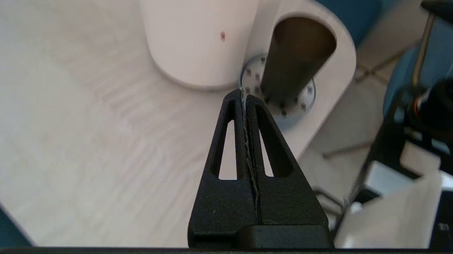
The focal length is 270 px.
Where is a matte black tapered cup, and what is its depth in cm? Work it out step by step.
Pixel: (303, 44)
Opposite edges: (262, 91), (318, 22)
Apparent span = sqrt((318 - 262)^2 + (91 - 22)^2) = 89 px
Real span ≈ 11.8 cm
Depth = focal length * real span / apparent span = 270 * 11.8 / 89 = 35.8 cm
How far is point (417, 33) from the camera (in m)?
1.182
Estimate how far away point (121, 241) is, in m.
0.335
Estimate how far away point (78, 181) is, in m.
0.367
